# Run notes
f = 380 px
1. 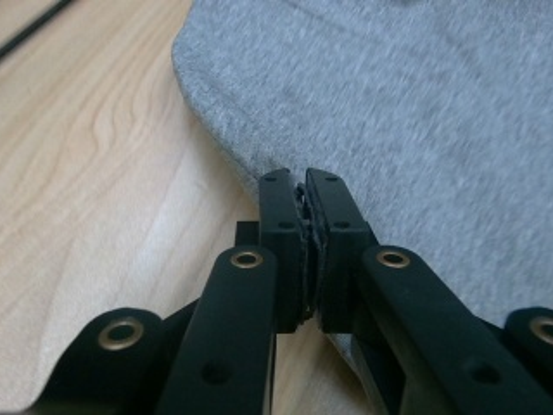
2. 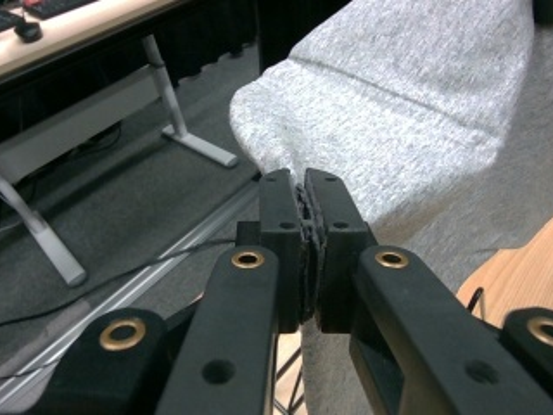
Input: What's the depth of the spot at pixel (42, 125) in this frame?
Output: 52.5 inches
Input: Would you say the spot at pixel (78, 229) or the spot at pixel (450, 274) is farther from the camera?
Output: The spot at pixel (78, 229)
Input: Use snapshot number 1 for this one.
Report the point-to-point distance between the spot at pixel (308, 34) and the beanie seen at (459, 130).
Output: 3.0 inches
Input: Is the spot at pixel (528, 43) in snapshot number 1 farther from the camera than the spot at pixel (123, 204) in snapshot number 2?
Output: No
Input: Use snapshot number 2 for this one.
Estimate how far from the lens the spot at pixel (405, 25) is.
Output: 7.1 inches
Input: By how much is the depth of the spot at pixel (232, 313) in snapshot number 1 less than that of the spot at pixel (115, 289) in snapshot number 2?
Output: 46.9 inches
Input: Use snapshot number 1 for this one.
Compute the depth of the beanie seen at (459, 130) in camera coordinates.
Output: 5.7 inches
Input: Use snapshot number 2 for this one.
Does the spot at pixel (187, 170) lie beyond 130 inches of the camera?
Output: No
